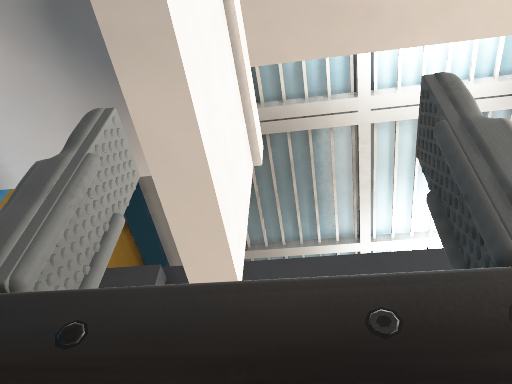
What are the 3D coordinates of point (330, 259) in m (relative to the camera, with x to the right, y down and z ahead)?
(0.176, 0.159, 1.096)

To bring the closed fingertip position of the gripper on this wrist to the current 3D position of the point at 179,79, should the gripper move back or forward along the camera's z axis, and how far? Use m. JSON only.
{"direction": "forward", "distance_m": 0.115}

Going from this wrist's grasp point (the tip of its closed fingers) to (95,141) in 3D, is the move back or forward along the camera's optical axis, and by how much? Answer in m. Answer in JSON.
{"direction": "back", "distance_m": 0.018}

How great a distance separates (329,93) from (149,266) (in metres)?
1.462

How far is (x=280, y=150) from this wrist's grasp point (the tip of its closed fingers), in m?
2.364

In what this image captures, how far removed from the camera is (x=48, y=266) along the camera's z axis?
0.105 meters

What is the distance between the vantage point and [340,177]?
2593 millimetres

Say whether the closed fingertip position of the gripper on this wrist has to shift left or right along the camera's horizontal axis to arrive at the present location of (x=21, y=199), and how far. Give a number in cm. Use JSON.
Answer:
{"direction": "left", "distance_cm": 6.1}

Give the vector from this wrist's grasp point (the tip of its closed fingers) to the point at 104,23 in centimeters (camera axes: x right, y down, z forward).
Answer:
(-8.5, -7.0, 9.7)

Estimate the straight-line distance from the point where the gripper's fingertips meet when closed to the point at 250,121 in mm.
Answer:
338

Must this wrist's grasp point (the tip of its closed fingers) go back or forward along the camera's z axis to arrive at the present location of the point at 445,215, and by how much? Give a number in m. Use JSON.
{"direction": "back", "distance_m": 0.031}

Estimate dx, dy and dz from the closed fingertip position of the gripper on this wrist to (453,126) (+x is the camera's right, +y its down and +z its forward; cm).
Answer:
(4.4, 0.4, -3.9)

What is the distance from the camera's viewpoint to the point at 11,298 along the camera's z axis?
7.3 cm

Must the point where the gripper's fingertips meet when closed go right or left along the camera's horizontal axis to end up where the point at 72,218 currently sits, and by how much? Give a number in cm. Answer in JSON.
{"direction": "left", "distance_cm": 5.0}

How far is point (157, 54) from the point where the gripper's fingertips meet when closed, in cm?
13.4

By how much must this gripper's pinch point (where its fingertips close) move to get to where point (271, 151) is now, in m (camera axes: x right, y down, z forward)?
(0.079, -0.197, 2.340)

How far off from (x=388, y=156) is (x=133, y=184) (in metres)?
2.460

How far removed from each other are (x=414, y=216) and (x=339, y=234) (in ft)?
1.484

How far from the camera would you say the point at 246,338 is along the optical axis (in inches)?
2.42

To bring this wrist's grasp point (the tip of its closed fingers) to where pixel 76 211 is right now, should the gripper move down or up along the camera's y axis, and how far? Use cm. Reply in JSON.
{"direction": "down", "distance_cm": 2.5}
